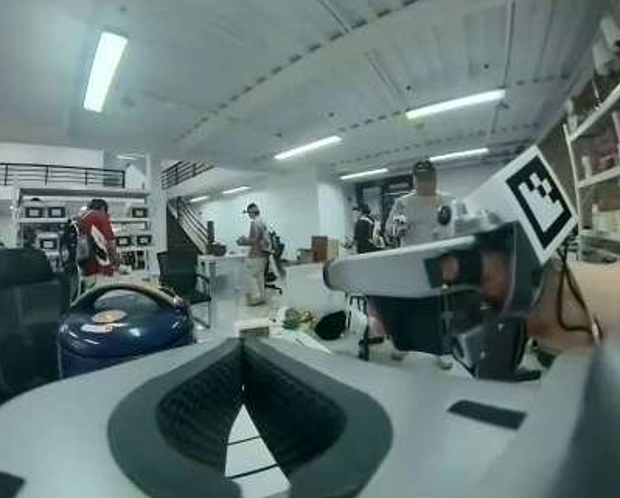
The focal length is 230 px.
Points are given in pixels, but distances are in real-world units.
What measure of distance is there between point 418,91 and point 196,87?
113.09 inches

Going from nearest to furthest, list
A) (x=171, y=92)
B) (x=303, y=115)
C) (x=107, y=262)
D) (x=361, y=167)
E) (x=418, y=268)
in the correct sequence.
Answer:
(x=418, y=268), (x=107, y=262), (x=171, y=92), (x=303, y=115), (x=361, y=167)

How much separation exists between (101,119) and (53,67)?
125.4 centimetres

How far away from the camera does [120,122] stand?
2299mm

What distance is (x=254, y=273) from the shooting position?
12.483 feet

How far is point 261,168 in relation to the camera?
5082 millimetres

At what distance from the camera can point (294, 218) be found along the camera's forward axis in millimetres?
5522

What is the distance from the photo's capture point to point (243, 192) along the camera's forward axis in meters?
5.721

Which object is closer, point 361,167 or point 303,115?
point 303,115

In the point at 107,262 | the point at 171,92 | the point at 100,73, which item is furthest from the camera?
the point at 171,92

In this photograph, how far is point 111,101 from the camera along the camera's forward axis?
1.809 m

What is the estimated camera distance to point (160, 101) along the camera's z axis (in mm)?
2121

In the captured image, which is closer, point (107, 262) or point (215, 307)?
point (107, 262)

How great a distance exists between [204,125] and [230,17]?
1963 mm

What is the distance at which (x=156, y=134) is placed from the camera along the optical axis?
2.982 metres

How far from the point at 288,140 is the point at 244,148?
0.889 metres

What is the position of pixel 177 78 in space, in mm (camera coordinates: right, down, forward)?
(-1300, -1827, 1835)

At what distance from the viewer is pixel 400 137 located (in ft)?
14.524

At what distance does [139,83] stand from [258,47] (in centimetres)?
136.3

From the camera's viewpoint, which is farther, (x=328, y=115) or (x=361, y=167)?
(x=361, y=167)

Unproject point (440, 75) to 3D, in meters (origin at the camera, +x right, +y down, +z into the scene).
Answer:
(1.731, -2.015, 2.416)

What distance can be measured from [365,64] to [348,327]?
2590mm

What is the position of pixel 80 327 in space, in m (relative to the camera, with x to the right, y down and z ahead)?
(-0.352, 0.140, 0.252)
